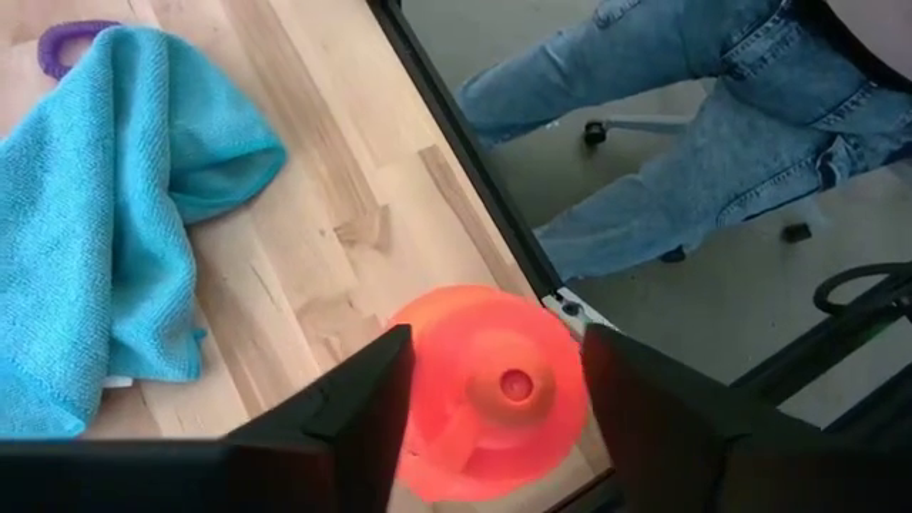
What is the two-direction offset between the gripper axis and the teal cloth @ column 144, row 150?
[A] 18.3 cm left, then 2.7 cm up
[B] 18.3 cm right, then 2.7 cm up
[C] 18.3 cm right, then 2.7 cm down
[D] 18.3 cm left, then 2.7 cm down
A
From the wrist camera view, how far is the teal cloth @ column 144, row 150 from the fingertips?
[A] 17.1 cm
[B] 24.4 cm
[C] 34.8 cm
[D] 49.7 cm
B
